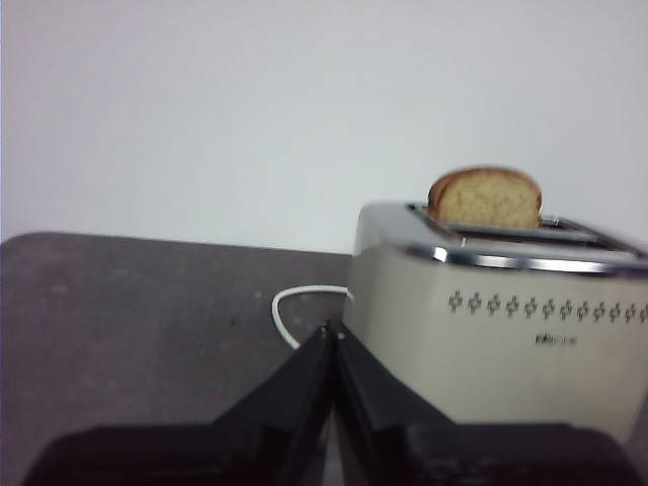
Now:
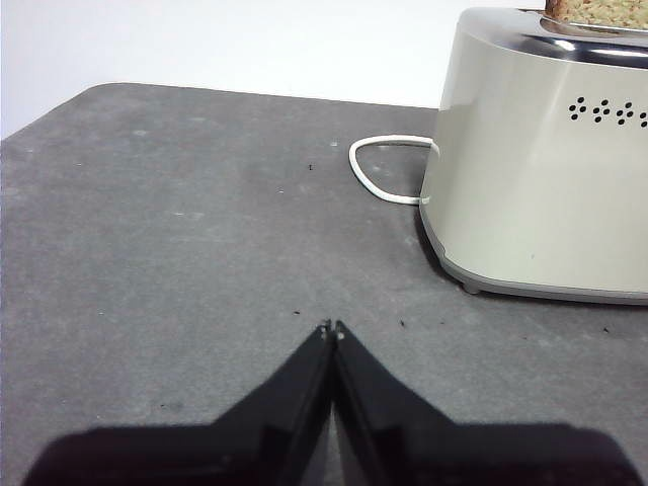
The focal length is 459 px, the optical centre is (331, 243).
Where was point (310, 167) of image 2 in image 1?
[233, 322]
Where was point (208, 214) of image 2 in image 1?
[124, 382]
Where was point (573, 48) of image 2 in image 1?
[447, 254]
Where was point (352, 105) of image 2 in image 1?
[276, 253]
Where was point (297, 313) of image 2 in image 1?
out of view
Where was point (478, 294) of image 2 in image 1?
hidden
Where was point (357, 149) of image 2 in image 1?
[280, 301]
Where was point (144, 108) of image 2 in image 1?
[66, 260]
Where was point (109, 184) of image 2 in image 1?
[21, 351]
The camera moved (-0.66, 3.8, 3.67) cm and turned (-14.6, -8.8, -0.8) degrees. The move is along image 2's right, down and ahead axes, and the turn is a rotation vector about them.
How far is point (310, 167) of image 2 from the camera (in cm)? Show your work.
Same point in image 1: (233, 322)
Lens distortion: small
Without the rotation = (233, 322) rotated by (14.6, 8.8, 0.8) degrees = (306, 203)
Shift in y = 203 - 167 = 36 px
Pixels from centre = 203 - 243 = -40 px
Depth = (focal length · move down - pixels from centre · move ahead) / shift = (459 · 3.8 - (-40) · 3.67) / 36 = (1744.2 - (-146.8)) / 36 = 1891 / 36 = 52.5 cm
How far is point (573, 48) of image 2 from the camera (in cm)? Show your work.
Same point in image 1: (447, 254)
Lens distortion: small
Without the rotation = (447, 254) rotated by (14.6, 8.8, 0.8) degrees = (531, 135)
Shift in y = 135 - 48 = 87 px
Pixels from centre = 135 - 243 = -108 px
Depth = (focal length · move down - pixels from centre · move ahead) / shift = (459 · 3.8 - (-108) · 3.67) / 87 = (1744.2 - (-396.36)) / 87 = 2140.56 / 87 = 24.6 cm
